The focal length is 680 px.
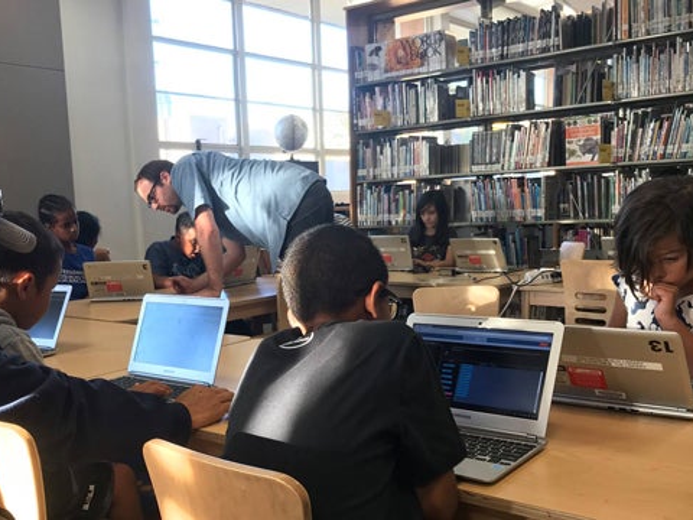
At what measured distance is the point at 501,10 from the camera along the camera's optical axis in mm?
6135

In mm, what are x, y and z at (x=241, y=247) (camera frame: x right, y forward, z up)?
(-574, 3715, 67)

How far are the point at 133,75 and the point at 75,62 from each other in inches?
24.3

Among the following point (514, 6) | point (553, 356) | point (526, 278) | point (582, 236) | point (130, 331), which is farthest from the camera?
point (514, 6)

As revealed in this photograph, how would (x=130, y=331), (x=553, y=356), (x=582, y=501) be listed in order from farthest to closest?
(x=130, y=331) → (x=553, y=356) → (x=582, y=501)

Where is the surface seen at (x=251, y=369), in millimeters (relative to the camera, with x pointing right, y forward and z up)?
(-173, 1239, -199)

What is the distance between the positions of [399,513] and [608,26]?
4354mm

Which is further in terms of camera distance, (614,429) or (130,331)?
(130,331)

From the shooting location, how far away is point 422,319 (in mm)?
1546

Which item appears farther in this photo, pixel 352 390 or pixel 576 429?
pixel 576 429

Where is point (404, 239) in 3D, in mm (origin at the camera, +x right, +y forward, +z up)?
(377, 4466, 136)

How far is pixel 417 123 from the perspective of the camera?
5534 mm

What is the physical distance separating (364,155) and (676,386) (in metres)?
4.57

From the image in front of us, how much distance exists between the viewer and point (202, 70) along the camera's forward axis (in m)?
7.43

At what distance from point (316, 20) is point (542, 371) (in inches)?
326

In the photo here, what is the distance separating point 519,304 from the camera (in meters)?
3.74

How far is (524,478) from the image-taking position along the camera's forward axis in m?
1.19

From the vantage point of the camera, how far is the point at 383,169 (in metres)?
5.74

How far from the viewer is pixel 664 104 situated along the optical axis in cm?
456

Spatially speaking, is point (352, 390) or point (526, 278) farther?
point (526, 278)

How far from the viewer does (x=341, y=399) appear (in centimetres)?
111

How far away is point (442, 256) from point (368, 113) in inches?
58.1

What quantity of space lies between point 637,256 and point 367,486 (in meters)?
0.97
